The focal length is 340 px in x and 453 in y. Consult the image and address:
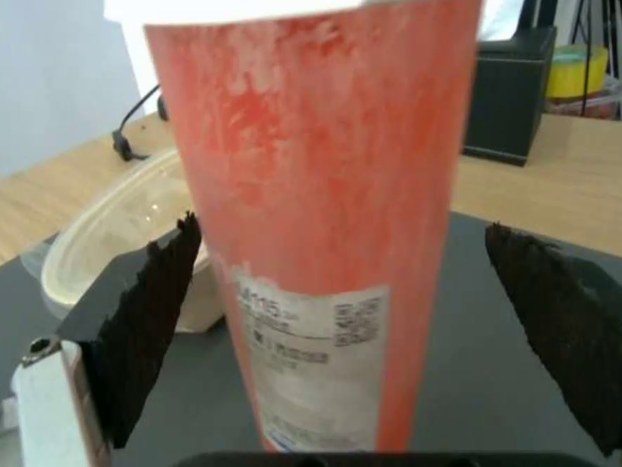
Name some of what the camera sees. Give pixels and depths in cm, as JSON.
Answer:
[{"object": "cup", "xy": [322, 188], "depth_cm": 6.0}]

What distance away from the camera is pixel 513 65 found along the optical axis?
0.36 metres

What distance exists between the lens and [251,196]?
6.5 centimetres

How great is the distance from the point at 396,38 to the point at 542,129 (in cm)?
51.0

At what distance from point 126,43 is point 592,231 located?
1160mm

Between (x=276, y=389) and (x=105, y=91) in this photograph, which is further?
(x=105, y=91)

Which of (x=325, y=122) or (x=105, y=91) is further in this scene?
(x=105, y=91)

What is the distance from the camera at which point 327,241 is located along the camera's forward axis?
0.07m

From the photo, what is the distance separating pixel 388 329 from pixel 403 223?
0.02m

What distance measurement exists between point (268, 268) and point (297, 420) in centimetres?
4.2

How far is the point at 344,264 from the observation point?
0.07m

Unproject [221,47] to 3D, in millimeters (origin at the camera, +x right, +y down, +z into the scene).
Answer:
(-14, -22, 52)

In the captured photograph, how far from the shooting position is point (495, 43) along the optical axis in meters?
0.39

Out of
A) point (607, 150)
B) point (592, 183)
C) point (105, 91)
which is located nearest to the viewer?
point (592, 183)

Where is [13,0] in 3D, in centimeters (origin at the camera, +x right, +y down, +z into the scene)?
(-70.3, -41.4, 80.8)

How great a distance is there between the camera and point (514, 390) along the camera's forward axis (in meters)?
0.20

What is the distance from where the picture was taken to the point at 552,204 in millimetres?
326

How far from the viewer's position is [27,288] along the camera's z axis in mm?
319
